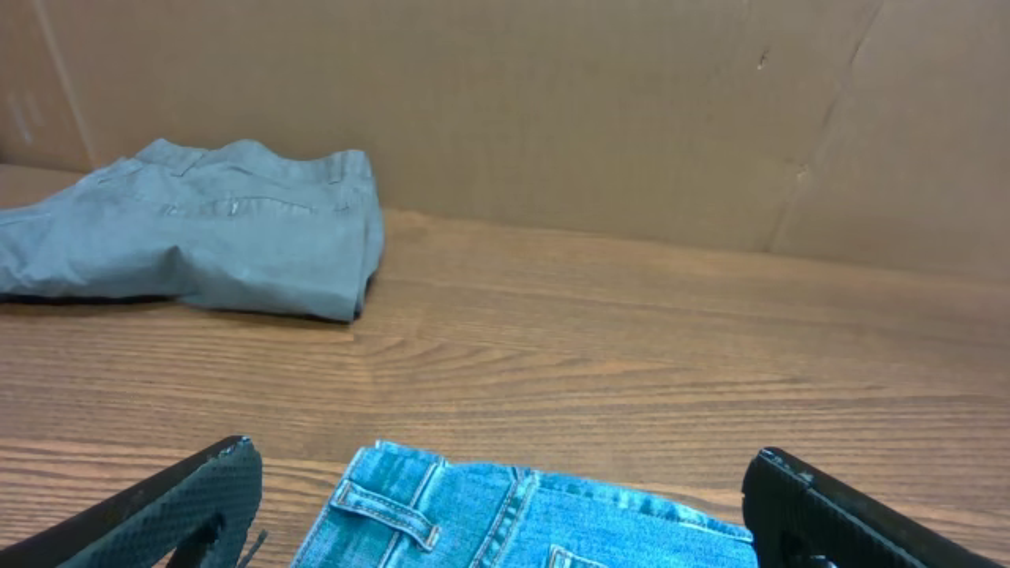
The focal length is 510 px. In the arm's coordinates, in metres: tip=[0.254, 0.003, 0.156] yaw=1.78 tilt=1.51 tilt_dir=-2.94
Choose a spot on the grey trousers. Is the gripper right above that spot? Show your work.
Grey trousers: at (205, 237)
Spot straight below the gripper: below the picture
Offset right in the picture ≈ -0.219 m
Offset up in the picture ≈ 0.295 m
Picture right, in the arm's axes = (cos(yaw), sin(yaw)) = (cos(1.78), sin(1.78)) = (-0.208, 0.978)
Picture up, in the arm's axes = (-sin(yaw), cos(yaw)) = (-0.978, -0.208)
Move = offset right × picture right + offset up × picture up = -0.219 × (-0.208, 0.978) + 0.295 × (-0.978, -0.208) = (-0.243, -0.276) m
Goal = tip + move = (0.254, 0.003) + (-0.243, -0.276) = (0.011, -0.273) m
Length of the move = √((-0.243)² + (-0.276)²) = 0.368 m
Lined up (within 0.02 m)? 0.368 ≥ 0.02, so no
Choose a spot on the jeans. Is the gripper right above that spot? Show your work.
Jeans: at (474, 515)
Spot straight below the gripper: below the picture
Offset right in the picture ≈ 0.007 m
Offset up in the picture ≈ 0.108 m
Picture right, in the arm's axes = (cos(yaw), sin(yaw)) = (cos(1.78), sin(1.78)) = (-0.208, 0.978)
Picture up, in the arm's axes = (-sin(yaw), cos(yaw)) = (-0.978, -0.208)
Move = offset right × picture right + offset up × picture up = 0.007 × (-0.208, 0.978) + 0.108 × (-0.978, -0.208) = (-0.107, -0.016) m
Goal = tip + move = (0.254, 0.003) + (-0.107, -0.016) = (0.147, -0.013) m
Length of the move = √((-0.107)² + (-0.016)²) = 0.108 m
Lined up (within 0.02 m)? 0.108 ≥ 0.02, so no
